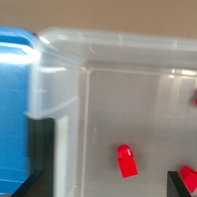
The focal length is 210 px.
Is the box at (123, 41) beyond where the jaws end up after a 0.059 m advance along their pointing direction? Yes
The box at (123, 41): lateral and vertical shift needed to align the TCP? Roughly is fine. Translate 0.01 m to the right and 0.13 m up.
